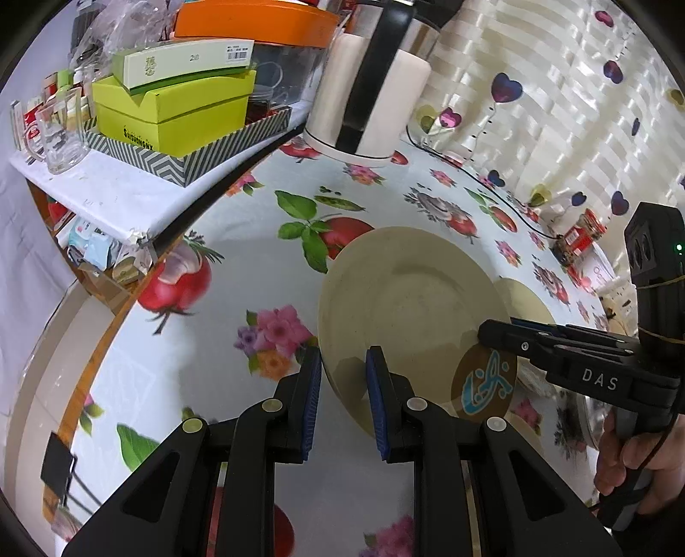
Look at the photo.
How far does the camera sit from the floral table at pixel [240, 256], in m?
It's roughly 0.201 m from the lens.
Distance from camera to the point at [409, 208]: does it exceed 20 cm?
Yep
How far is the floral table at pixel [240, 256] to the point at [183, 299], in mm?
roughly 58 mm
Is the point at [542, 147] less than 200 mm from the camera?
Nope
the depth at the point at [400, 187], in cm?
That's 33.8 cm.
